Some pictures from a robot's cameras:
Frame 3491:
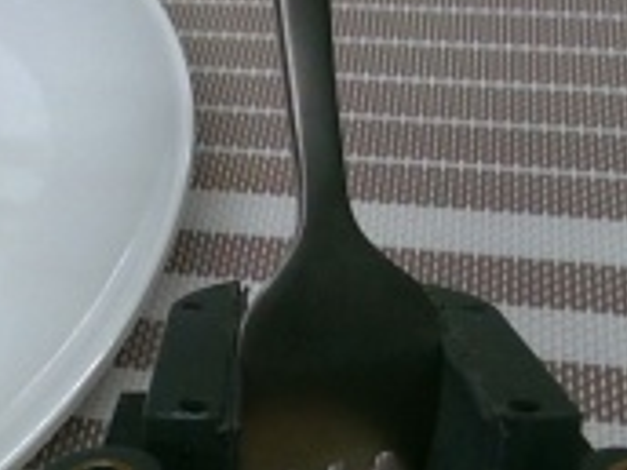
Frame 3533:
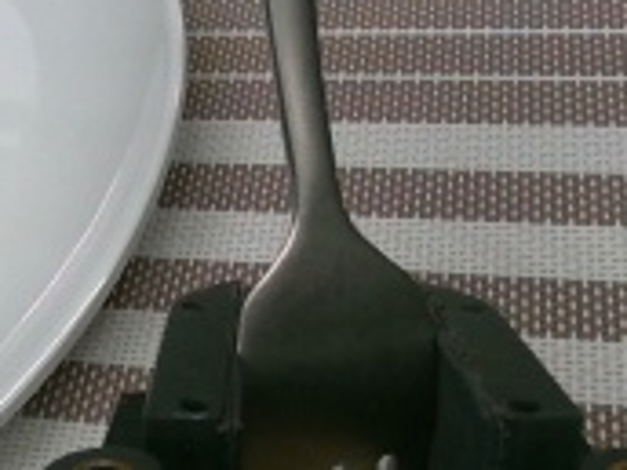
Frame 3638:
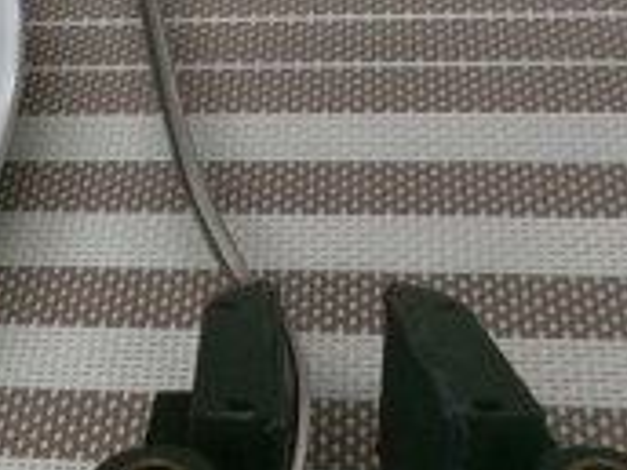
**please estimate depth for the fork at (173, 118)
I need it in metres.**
~0.15 m

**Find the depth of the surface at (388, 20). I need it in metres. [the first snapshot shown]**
~0.21 m

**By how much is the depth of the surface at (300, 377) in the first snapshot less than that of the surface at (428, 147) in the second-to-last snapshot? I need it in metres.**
0.08 m

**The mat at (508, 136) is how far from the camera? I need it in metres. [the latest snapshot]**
~0.15 m

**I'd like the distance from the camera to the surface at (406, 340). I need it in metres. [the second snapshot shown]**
~0.08 m

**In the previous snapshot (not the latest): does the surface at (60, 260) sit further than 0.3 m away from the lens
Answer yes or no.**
no

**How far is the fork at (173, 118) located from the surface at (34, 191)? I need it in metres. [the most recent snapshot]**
~0.03 m

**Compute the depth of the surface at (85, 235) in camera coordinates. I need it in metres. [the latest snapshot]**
~0.14 m

